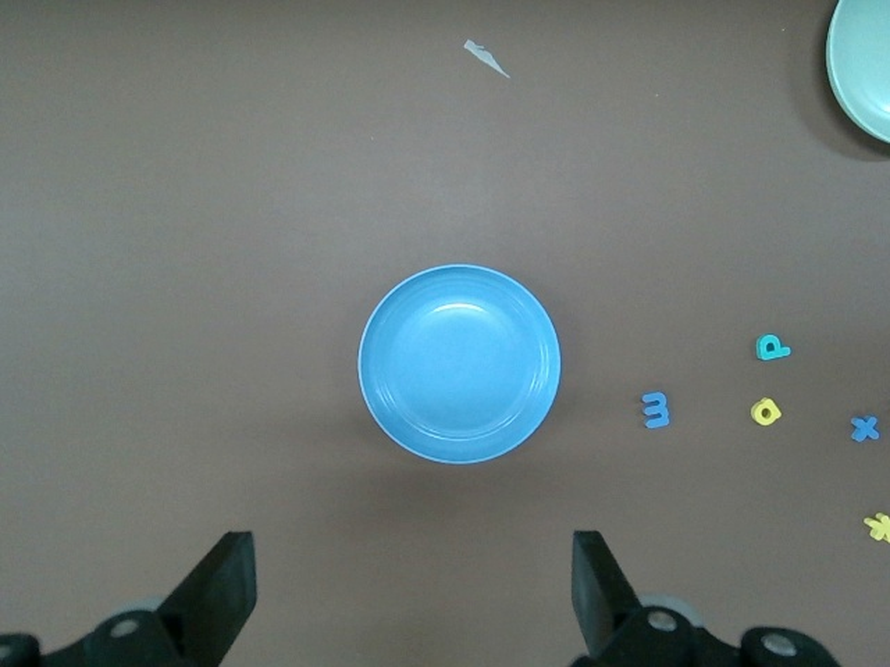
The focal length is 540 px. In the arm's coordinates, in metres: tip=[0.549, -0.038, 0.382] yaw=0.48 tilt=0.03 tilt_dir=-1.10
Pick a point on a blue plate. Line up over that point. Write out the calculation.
Blue plate: at (460, 364)
Spot straight below the gripper: (439, 355)
Gap right in the picture ~ 0.021 m
Gap up in the picture ~ -0.010 m
Picture right, in the arm's axes = (cos(yaw), sin(yaw)) = (cos(0.48), sin(0.48)) = (0.887, 0.462)
Picture up, in the arm's axes = (-sin(yaw), cos(yaw)) = (-0.462, 0.887)
Move = gap right * picture right + gap up * picture up = 0.021 * (0.887, 0.462) + (-0.010) * (-0.462, 0.887) = (0.023, 0.001) m
New position = tip + move = (0.549, -0.038) + (0.023, 0.001) = (0.572, -0.037) m
Length of the move = sqrt(0.023**2 + 0.001**2) = 0.023 m
Lined up already (within 0.02 m)? 0.023 >= 0.02, so no
